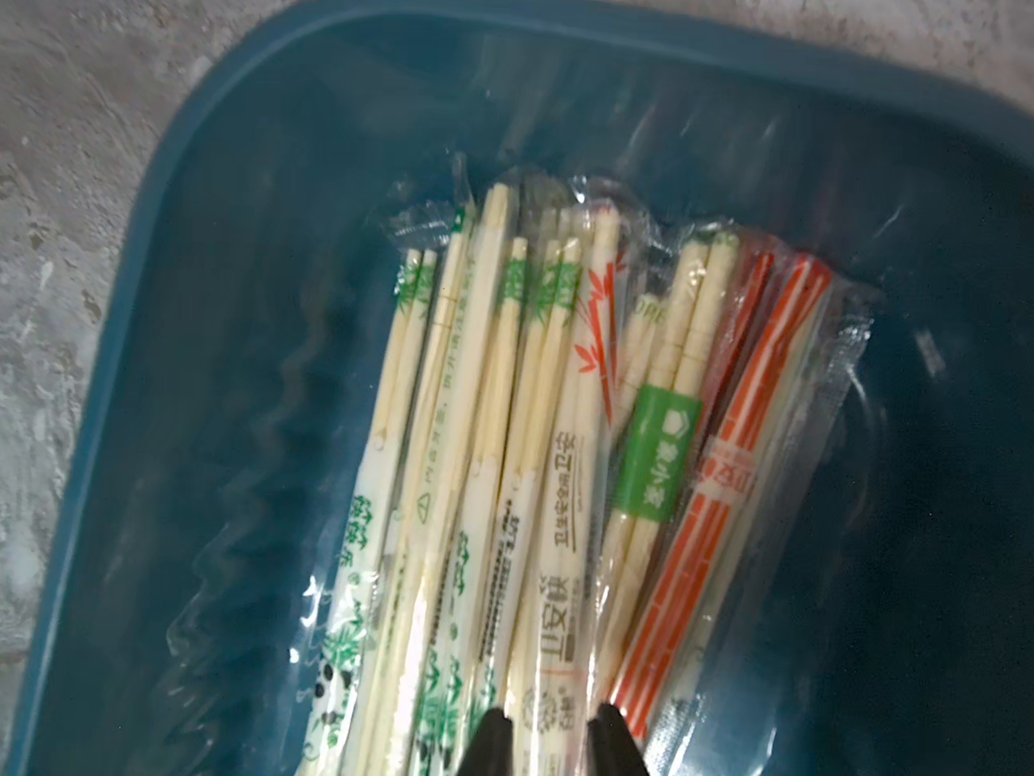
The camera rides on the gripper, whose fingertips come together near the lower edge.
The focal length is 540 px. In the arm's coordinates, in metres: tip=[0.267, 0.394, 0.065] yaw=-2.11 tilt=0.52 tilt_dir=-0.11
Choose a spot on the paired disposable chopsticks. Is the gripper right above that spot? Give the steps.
Paired disposable chopsticks: pixel (563, 541)
Going straight down, the gripper lands at: (588, 674)
Offset right in the picture ≈ -0.005 m
Offset up in the picture ≈ 0.028 m
Picture right, in the arm's axes = (cos(yaw), sin(yaw)) = (cos(-2.11), sin(-2.11)) = (-0.513, -0.858)
Picture up, in the arm's axes = (-sin(yaw), cos(yaw)) = (0.858, -0.513)
Move = offset right · picture right + offset up · picture up = -0.005 · (-0.513, -0.858) + 0.028 · (0.858, -0.513) = (0.027, -0.010) m
Target = tip + move = (0.267, 0.394) + (0.027, -0.010) = (0.294, 0.384) m
Distance to move = √(0.027² + (-0.010)²) = 0.029 m
Lined up (within 0.02 m)? 0.029 ≥ 0.02, so no
